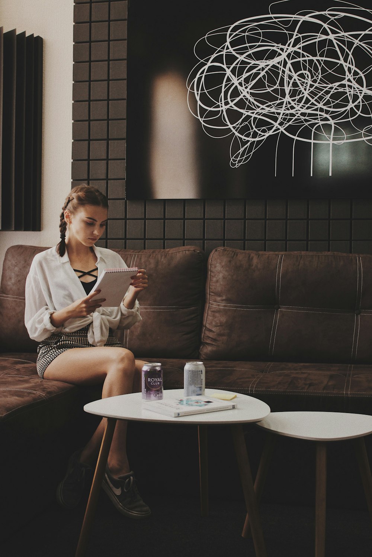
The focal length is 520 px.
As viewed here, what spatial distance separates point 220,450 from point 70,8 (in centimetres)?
288

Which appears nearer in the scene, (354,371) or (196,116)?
(354,371)

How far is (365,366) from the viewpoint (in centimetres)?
253

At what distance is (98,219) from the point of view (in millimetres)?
2402

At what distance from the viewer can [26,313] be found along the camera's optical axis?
229 cm

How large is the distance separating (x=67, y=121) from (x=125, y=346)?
1550 millimetres

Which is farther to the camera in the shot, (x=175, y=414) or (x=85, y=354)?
(x=85, y=354)

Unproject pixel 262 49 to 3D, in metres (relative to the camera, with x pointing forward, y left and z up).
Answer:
(3.05, -0.45, 1.34)

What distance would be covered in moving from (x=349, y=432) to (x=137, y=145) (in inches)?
87.3

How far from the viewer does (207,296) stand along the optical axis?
2.86 metres

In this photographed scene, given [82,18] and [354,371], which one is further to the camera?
[82,18]

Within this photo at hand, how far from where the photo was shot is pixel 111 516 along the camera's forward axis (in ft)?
6.51

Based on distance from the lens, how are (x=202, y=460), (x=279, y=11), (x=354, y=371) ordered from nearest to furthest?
1. (x=202, y=460)
2. (x=354, y=371)
3. (x=279, y=11)

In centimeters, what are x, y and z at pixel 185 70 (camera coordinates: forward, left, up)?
(317, 0, 126)

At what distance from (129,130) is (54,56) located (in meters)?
0.74

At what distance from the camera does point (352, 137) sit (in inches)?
118

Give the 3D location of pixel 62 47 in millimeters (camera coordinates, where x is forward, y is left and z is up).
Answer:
(3383, 797, 1497)

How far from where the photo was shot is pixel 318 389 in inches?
82.4

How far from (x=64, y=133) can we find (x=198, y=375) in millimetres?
2174

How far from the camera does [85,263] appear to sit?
248cm

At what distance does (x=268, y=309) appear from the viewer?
2744mm

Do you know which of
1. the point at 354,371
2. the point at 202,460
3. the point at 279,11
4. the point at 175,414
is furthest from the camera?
the point at 279,11

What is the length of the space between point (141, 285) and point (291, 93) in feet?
4.95
